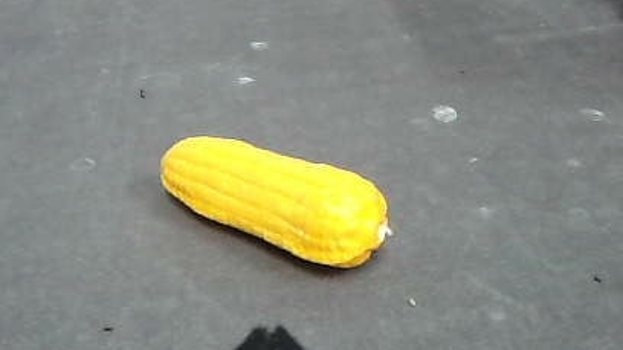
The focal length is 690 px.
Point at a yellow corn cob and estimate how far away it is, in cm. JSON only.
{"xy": [322, 213], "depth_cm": 30.2}
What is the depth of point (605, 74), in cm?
49.0
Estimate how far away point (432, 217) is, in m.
0.357
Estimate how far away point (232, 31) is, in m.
0.596
